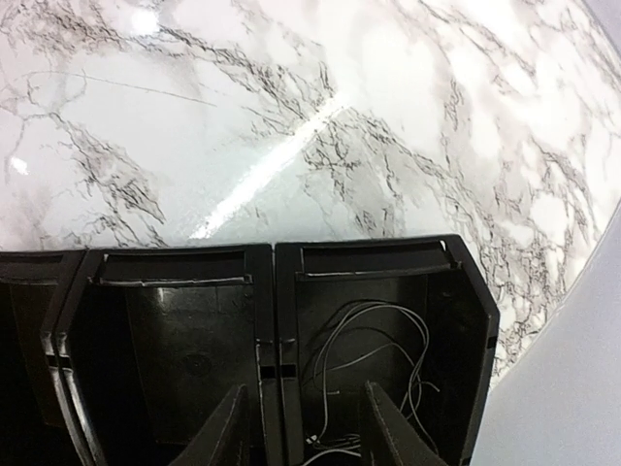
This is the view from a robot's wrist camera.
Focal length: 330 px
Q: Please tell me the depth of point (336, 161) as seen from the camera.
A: It's 22 centimetres away.
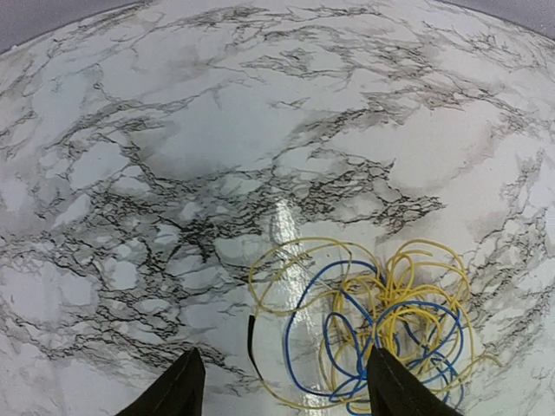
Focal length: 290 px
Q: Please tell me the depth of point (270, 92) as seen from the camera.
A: It's 24 centimetres away.
